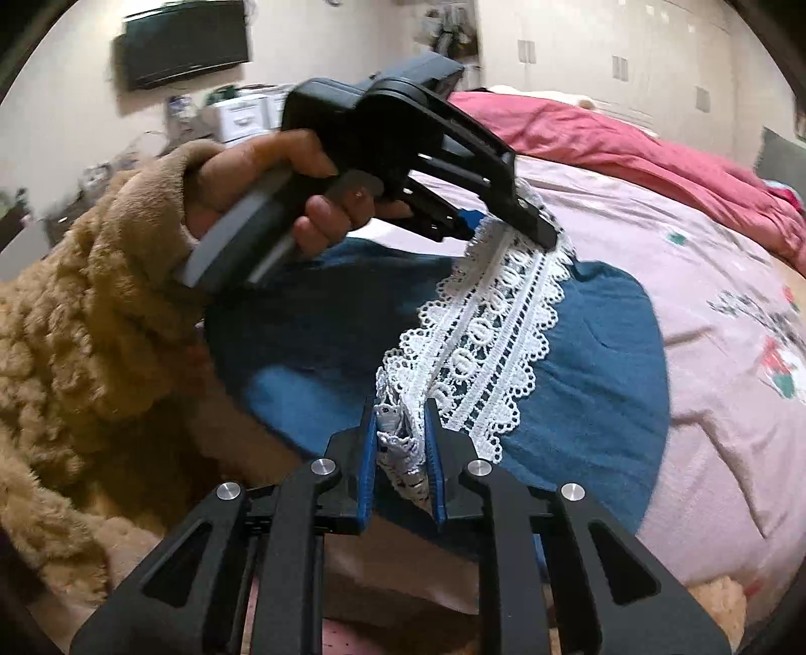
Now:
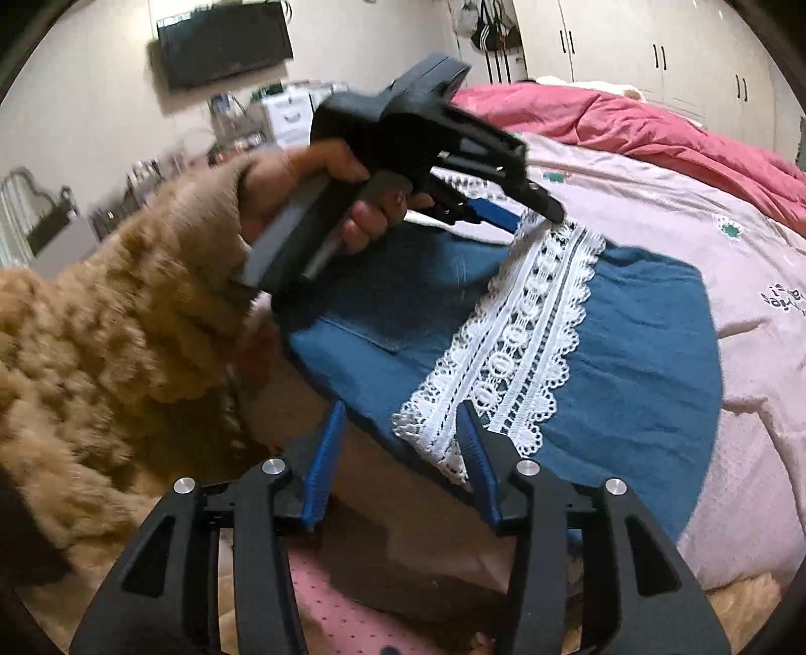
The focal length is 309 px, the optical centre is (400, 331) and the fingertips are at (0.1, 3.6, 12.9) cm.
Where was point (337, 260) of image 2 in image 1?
[288, 267]
